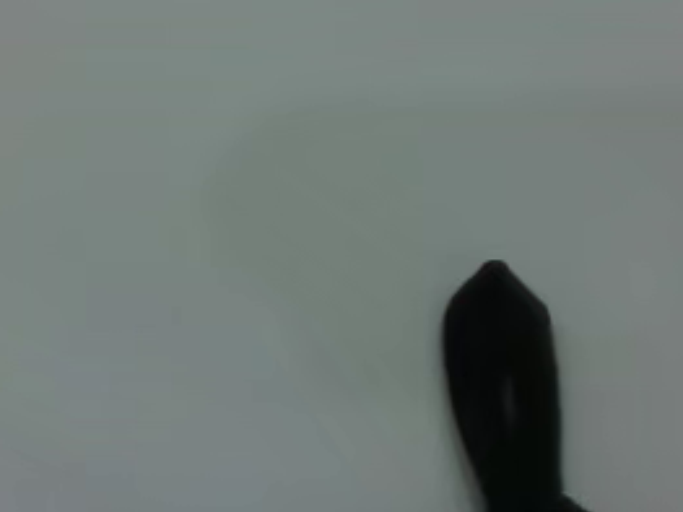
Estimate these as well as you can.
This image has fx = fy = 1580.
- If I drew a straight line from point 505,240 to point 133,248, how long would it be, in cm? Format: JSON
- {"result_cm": 6.4}
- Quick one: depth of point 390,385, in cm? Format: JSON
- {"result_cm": 25.8}
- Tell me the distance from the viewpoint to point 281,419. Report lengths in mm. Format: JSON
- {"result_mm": 253}
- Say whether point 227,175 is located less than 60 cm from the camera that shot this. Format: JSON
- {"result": true}
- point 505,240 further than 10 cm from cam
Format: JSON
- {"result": true}
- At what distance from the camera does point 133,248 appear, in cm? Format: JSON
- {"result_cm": 27.0}
